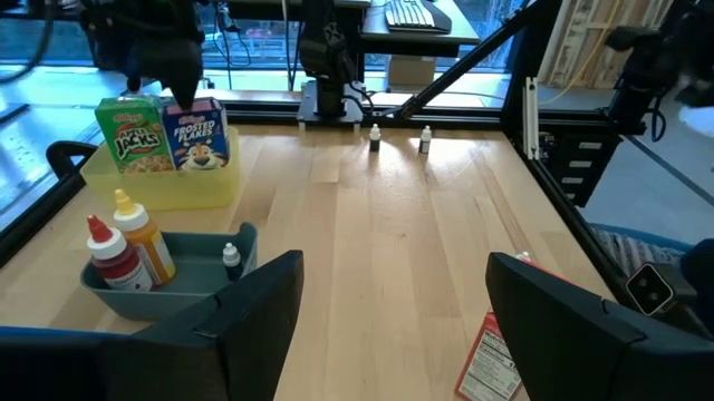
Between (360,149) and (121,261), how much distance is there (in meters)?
0.420

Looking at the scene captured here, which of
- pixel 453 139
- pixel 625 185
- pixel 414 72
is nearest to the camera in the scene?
pixel 453 139

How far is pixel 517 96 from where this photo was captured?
2.260 ft

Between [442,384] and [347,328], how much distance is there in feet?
0.346

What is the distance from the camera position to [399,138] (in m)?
0.693

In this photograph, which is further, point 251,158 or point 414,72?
point 414,72

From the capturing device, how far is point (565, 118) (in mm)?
745

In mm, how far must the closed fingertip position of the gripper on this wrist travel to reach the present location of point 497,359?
205

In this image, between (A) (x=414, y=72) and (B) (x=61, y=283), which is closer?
(B) (x=61, y=283)

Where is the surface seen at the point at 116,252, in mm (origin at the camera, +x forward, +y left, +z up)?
(326, 222, -44)

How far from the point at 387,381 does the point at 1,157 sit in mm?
2882

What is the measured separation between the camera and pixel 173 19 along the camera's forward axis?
379 mm

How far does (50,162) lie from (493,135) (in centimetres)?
77.9

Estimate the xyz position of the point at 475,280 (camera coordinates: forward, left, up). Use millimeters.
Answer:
(428, -137, -91)

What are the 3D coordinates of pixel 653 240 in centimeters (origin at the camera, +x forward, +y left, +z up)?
(75.9, -62.3, -7.7)

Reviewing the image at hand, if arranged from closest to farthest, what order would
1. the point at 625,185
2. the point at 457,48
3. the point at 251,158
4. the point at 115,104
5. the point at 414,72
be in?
the point at 115,104, the point at 251,158, the point at 457,48, the point at 625,185, the point at 414,72

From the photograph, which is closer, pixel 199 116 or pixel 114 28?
pixel 114 28

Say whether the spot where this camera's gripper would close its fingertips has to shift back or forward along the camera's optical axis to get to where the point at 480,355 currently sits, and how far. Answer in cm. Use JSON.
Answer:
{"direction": "forward", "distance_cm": 16.7}

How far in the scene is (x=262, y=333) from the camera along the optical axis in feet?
0.248

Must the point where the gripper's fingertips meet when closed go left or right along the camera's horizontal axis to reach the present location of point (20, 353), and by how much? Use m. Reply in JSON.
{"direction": "left", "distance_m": 0.044}

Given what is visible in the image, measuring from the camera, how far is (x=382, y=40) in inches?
41.58

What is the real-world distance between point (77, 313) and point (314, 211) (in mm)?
290

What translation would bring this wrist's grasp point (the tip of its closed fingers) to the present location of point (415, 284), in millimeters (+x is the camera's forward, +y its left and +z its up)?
(309, -54, -74)

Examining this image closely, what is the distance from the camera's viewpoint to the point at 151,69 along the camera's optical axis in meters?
0.358

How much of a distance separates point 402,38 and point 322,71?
50.8 centimetres

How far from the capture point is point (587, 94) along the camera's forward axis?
319.0 centimetres

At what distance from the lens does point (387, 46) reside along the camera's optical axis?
1.065 metres
